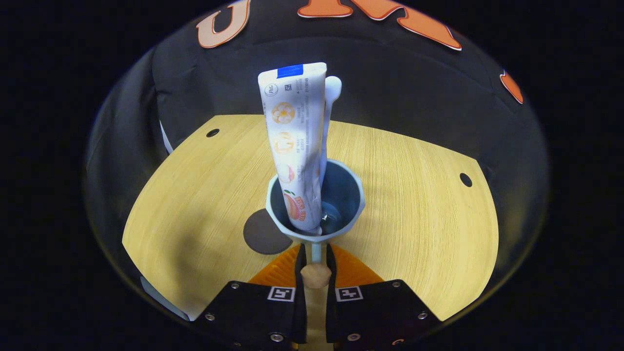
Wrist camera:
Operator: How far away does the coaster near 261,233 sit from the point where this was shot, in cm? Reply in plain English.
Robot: The distance between the lens and the coaster near 261,233 is 19.1 cm.
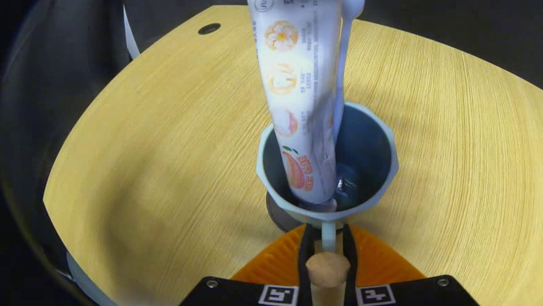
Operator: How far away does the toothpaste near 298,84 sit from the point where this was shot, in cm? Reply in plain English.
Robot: The distance between the lens and the toothpaste near 298,84 is 9.3 cm.
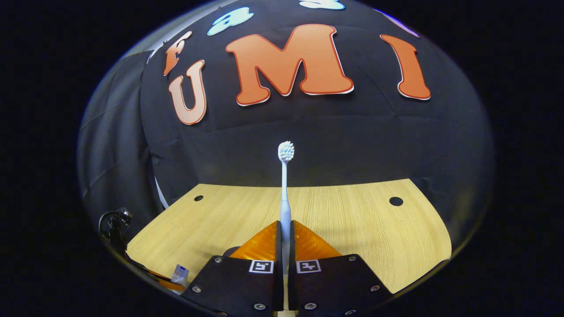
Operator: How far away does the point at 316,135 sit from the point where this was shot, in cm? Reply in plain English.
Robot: The distance between the lens and the point at 316,135 is 40.5 cm.
